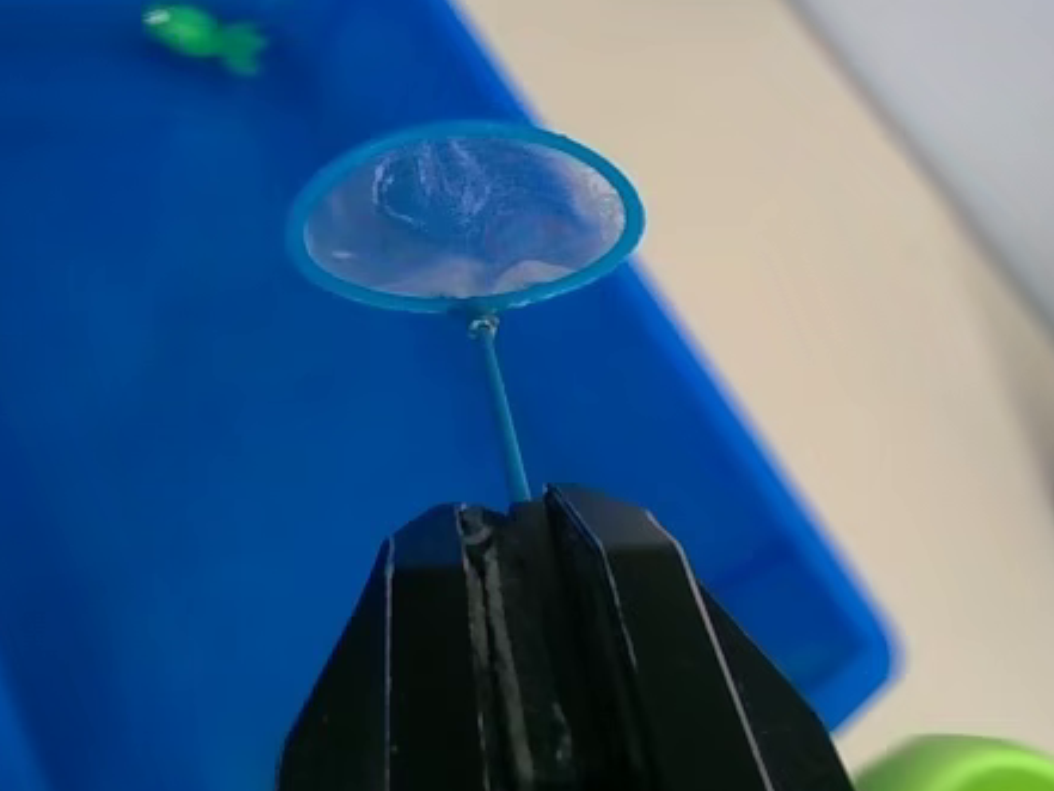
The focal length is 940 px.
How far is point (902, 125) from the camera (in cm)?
57.3
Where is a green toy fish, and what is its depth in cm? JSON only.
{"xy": [190, 29], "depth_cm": 30.0}
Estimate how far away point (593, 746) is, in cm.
6.4
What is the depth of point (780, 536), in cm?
23.0
